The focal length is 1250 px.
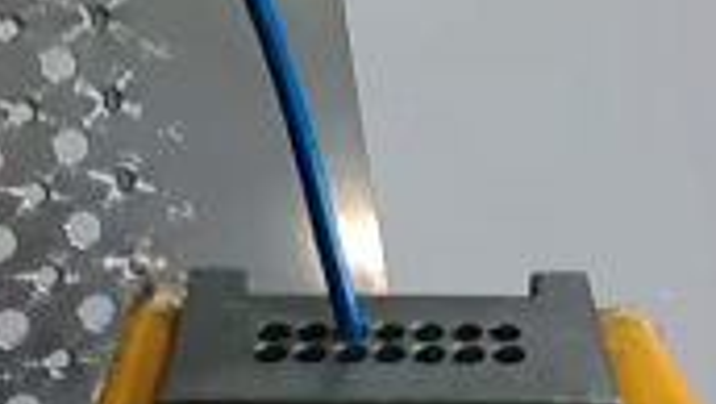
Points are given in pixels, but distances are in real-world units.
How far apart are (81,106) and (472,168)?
0.738m

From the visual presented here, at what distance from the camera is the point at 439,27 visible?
1016mm

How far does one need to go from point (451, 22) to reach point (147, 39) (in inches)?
29.00

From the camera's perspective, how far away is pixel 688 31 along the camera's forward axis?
1.089m

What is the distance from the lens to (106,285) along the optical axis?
11.78 inches

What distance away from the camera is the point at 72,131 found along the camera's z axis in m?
0.297

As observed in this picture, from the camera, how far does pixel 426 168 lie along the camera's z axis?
3.305 feet

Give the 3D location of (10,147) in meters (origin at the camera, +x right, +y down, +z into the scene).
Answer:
(-0.081, -0.013, 0.293)

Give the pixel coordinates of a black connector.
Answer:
[393, 372]

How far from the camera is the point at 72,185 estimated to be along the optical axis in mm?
297

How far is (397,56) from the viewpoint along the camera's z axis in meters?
1.002

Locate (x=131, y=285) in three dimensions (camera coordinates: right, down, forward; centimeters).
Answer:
(-5.4, 2.0, 30.1)

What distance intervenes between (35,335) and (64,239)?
2.3 cm

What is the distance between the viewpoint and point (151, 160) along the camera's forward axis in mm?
303

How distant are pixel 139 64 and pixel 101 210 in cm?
3.6
